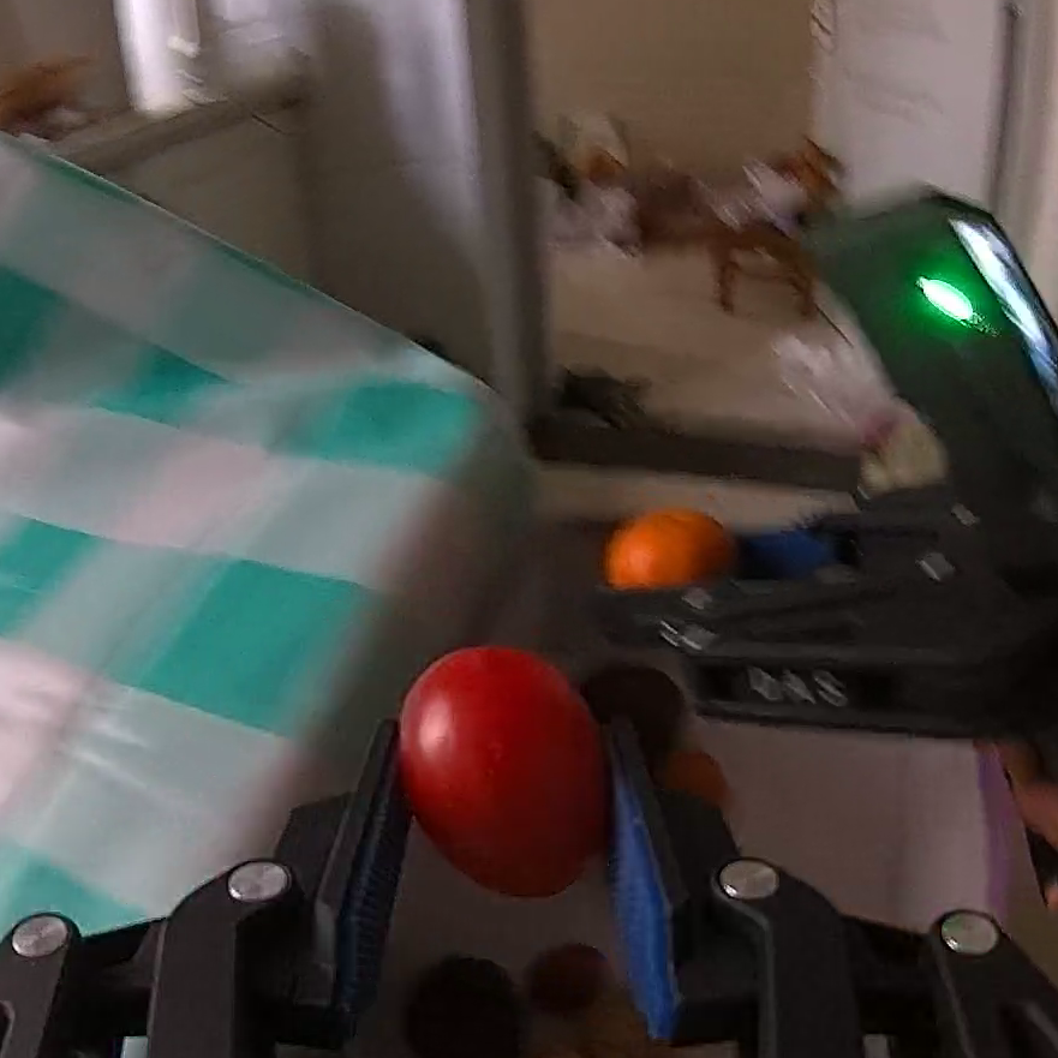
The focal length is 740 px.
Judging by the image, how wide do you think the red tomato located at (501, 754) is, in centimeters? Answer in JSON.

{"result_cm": 3.1}

